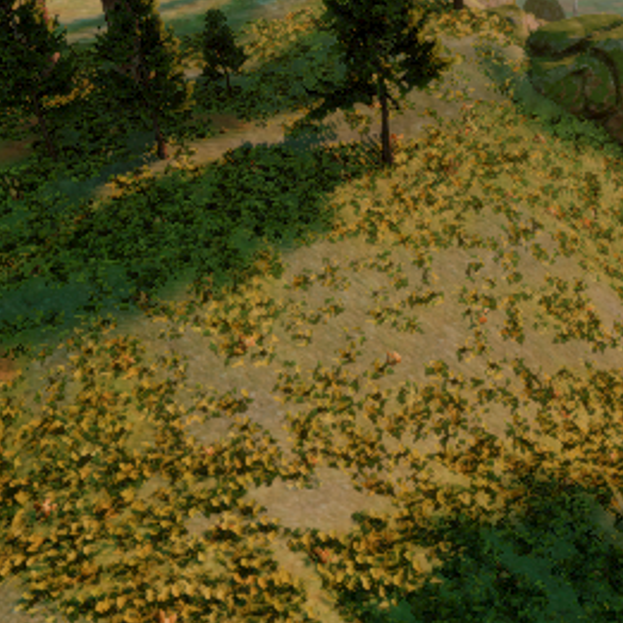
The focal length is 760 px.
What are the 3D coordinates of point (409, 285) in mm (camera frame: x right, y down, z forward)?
(3263, -916, 24732)

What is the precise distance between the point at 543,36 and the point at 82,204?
20.1 metres

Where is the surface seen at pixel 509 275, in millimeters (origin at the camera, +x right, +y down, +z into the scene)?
(7013, -1298, 26136)

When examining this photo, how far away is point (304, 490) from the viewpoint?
18984mm

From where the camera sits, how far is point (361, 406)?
70.9 ft

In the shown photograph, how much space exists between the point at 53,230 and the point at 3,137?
596 centimetres

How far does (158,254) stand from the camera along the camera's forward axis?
23987 millimetres

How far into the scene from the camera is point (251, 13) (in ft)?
125

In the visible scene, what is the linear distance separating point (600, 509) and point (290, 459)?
26.5ft

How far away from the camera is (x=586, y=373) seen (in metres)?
25.3

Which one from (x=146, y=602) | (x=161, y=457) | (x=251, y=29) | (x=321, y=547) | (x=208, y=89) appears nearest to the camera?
(x=146, y=602)

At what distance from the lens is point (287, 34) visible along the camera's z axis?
3567 centimetres

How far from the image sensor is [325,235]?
2529cm

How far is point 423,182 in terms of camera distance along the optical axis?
90.6 ft

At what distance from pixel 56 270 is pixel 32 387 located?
383 cm

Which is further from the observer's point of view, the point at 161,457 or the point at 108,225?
the point at 108,225

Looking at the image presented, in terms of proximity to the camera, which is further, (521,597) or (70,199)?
(70,199)

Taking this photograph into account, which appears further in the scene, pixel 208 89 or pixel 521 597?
pixel 208 89

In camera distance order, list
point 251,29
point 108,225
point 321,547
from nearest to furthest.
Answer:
point 321,547 → point 108,225 → point 251,29

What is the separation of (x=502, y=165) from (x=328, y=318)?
10.6m

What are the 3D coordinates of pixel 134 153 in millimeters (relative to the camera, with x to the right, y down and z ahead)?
(-6017, -5632, 27637)

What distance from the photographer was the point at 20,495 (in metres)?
19.3

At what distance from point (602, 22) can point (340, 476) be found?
23102mm
